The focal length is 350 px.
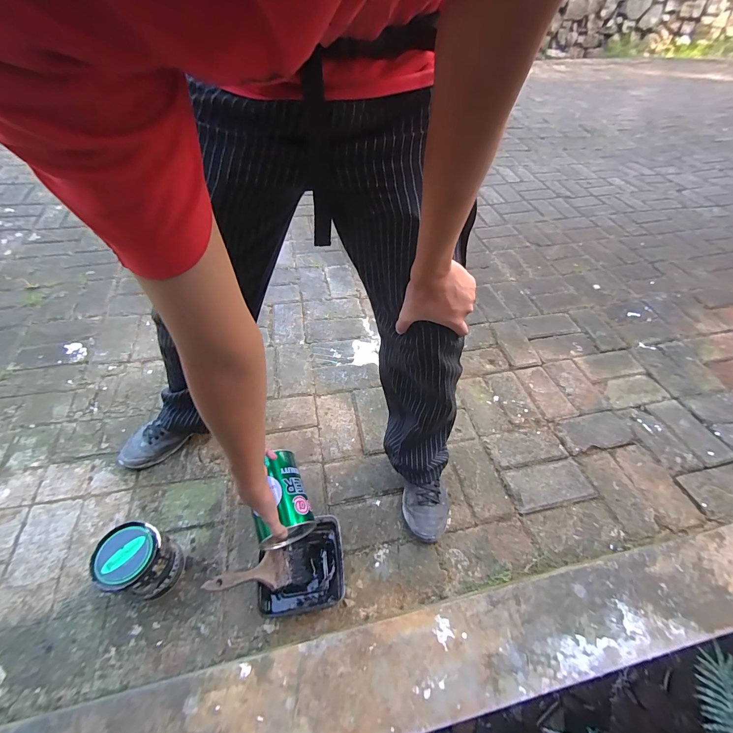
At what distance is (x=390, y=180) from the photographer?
1.431 ft

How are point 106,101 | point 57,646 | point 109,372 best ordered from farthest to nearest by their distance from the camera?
point 109,372, point 57,646, point 106,101

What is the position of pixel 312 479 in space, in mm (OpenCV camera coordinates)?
(-130, 274, 846)

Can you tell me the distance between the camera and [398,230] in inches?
17.99

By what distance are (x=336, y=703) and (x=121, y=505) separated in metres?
0.608

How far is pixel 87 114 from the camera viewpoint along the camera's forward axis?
0.146m

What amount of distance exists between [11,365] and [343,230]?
1.132 meters

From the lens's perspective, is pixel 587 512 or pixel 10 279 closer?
pixel 587 512

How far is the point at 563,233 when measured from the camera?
171.6cm

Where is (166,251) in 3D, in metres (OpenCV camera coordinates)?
(-0.121, -0.070, 0.212)

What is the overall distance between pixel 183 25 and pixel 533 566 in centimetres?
90.9

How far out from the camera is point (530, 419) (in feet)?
3.274

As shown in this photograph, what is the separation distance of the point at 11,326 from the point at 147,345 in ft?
1.417

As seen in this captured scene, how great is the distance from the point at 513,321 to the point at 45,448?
142.5cm

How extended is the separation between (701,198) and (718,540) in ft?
7.684

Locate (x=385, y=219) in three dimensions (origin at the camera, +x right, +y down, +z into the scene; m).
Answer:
(0.025, -0.193, 0.457)

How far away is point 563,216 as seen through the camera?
1.826 m

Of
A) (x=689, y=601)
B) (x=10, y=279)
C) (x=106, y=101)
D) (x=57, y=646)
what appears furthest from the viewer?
(x=10, y=279)

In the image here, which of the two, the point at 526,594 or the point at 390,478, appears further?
the point at 390,478

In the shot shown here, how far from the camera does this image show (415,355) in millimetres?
541

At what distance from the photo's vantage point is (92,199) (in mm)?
181

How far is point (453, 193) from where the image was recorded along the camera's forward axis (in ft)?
0.970
